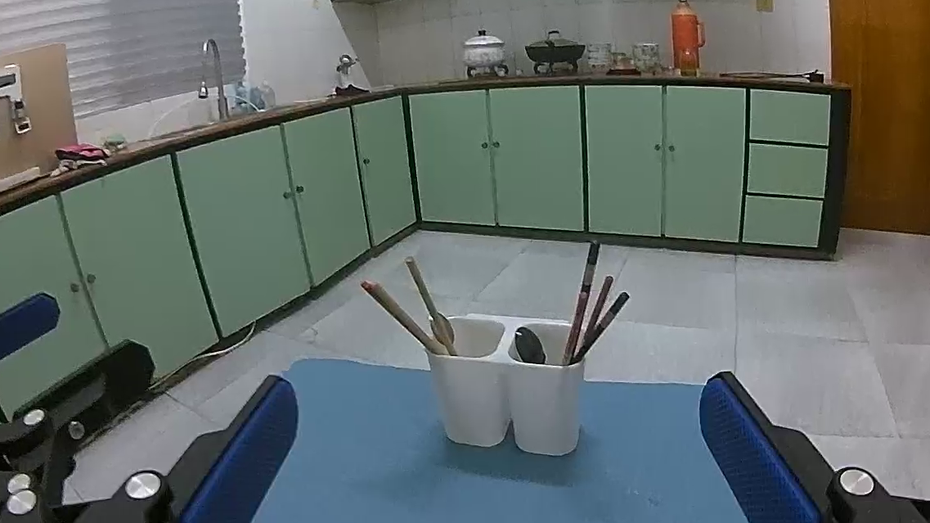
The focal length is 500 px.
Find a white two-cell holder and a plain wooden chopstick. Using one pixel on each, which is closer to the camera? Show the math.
White two-cell holder: pixel (487, 391), depth ≈ 46.0 cm
Plain wooden chopstick: pixel (377, 291), depth ≈ 41.0 cm
Compare the depths: 41.0 < 46.0
Closer: plain wooden chopstick
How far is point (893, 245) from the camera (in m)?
2.00
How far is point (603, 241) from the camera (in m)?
2.35
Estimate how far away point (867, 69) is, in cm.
198.0
